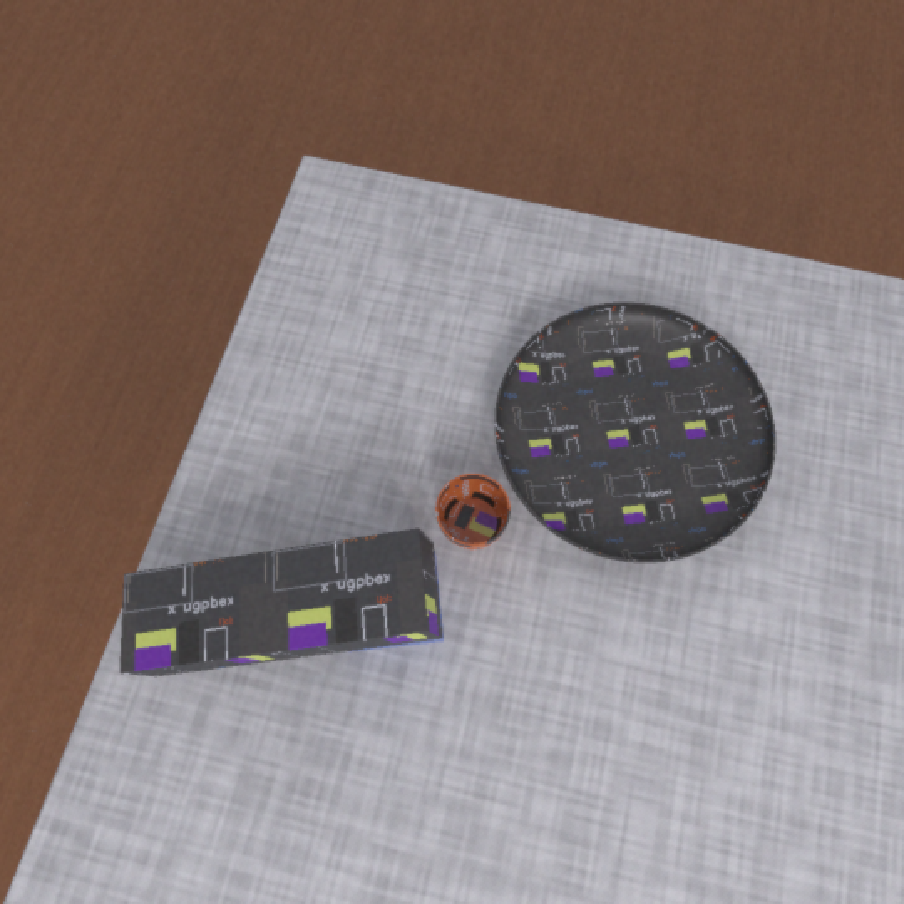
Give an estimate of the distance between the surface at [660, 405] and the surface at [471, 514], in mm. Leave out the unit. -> 149
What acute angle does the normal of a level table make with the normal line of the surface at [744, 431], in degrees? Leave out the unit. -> 25
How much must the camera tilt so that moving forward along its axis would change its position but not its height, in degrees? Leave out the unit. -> 70
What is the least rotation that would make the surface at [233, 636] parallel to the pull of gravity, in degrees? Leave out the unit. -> 79
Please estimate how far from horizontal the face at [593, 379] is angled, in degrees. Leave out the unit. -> 0
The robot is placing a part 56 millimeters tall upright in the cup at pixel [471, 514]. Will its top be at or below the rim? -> no
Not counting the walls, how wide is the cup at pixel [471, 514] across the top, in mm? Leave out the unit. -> 43
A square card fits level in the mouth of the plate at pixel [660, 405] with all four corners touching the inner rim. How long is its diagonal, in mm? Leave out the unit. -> 176
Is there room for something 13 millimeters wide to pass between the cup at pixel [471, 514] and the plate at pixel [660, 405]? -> no
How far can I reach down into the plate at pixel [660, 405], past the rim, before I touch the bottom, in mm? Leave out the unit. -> 20
